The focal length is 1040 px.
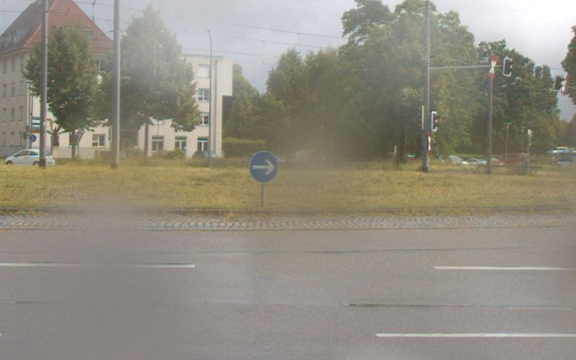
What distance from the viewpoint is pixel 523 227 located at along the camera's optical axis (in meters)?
18.2

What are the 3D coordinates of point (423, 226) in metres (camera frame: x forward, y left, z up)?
(18.11, -2.36, -0.78)

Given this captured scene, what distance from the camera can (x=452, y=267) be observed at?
41.1 feet

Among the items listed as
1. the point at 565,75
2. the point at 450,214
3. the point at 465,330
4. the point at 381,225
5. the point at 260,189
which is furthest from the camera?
the point at 565,75

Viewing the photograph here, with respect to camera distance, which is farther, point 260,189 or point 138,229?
point 260,189

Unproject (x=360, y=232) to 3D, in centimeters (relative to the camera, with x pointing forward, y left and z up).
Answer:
(1671, -117, -81)

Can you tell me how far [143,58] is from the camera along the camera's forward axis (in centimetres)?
7974

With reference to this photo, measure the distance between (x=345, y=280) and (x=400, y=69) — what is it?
65953 millimetres

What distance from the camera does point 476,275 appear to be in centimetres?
1207

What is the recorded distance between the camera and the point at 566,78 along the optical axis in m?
65.1

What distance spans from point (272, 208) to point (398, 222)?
105 inches

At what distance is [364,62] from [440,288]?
68531 millimetres

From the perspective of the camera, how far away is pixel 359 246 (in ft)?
48.2

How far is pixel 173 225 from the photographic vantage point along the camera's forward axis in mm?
16847

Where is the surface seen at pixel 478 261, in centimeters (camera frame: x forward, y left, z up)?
(1310, -240, -98)

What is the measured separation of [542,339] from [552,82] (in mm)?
57664

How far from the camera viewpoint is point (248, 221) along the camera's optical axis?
17580 millimetres

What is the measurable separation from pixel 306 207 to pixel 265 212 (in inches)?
30.7

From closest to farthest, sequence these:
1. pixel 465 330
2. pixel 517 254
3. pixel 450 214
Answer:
pixel 465 330 < pixel 517 254 < pixel 450 214

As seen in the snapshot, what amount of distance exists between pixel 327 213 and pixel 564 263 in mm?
7020

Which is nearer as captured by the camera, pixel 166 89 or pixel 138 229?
pixel 138 229

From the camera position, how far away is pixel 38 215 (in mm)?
17952

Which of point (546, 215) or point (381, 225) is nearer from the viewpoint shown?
point (381, 225)
